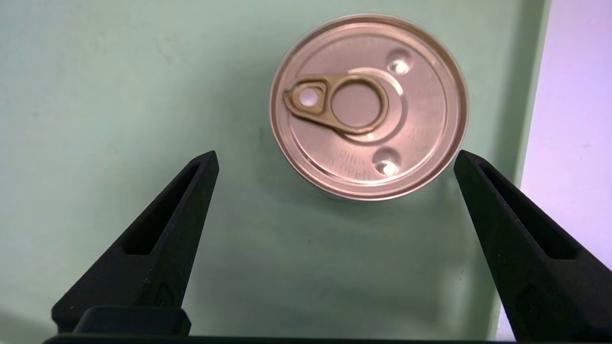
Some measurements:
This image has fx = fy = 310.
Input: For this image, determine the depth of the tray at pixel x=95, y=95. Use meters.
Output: 0.154m
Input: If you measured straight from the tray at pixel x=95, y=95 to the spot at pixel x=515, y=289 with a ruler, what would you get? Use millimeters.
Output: 190mm
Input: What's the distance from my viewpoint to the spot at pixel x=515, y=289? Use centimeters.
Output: 8.0cm
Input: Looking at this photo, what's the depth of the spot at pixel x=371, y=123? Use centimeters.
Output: 10.5cm
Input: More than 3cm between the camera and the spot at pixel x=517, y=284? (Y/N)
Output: Y
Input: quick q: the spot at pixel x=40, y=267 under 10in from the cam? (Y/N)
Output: Y
